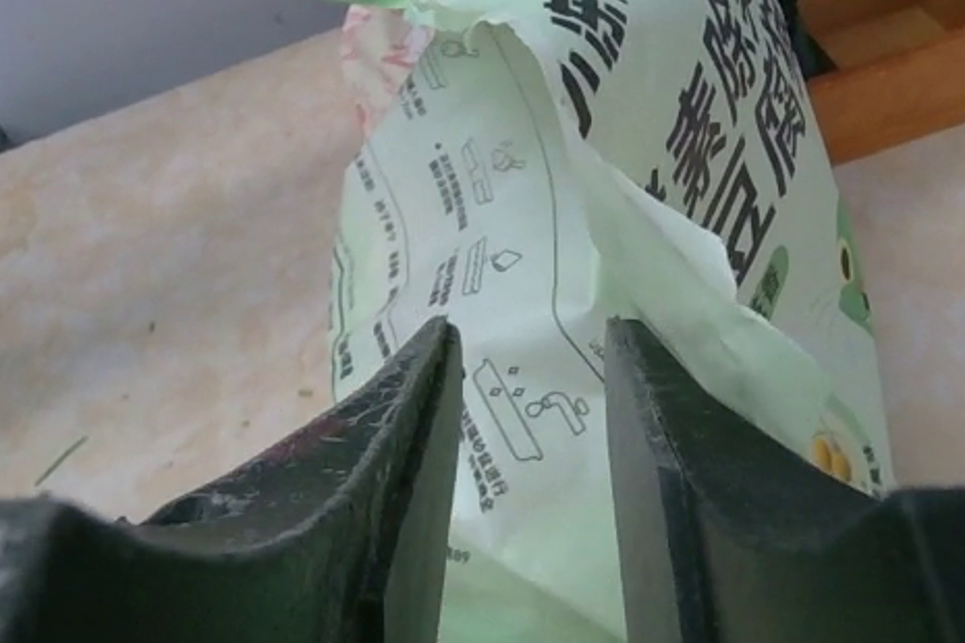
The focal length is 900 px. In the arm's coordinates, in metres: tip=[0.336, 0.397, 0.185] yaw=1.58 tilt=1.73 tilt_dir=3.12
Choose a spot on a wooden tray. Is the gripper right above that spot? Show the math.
Wooden tray: pixel (945, 50)
Where the gripper would land: below the picture
Offset right in the picture ≈ 0.147 m
Offset up in the picture ≈ 0.230 m
Picture right, in the arm's axes = (cos(yaw), sin(yaw)) = (cos(1.58), sin(1.58)) = (-0.009, 1.000)
Picture up, in the arm's axes = (-sin(yaw), cos(yaw)) = (-1.000, -0.009)
Move = offset right × picture right + offset up × picture up = 0.147 × (-0.009, 1.000) + 0.230 × (-1.000, -0.009) = (-0.231, 0.145) m
Target = tip + move = (0.336, 0.397) + (-0.231, 0.145) = (0.105, 0.542) m
Distance to move = √((-0.231)² + 0.145²) = 0.273 m
Lined up (within 0.02 m)? 0.273 ≥ 0.02, so no
